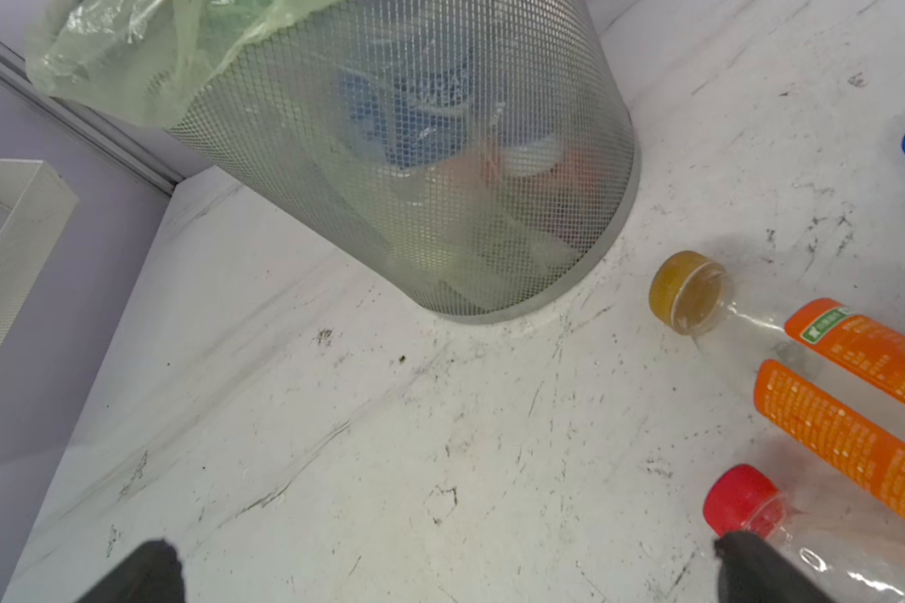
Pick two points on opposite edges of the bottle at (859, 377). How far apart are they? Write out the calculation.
Physical size ≈ 5.4 cm
Edges: (819, 456), (886, 327)
Size in the image = sqrt((886 - 819)^2 + (456 - 327)^2) = 145 px
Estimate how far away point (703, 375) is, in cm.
31.0
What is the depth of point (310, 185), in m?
0.282
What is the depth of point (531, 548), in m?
0.316
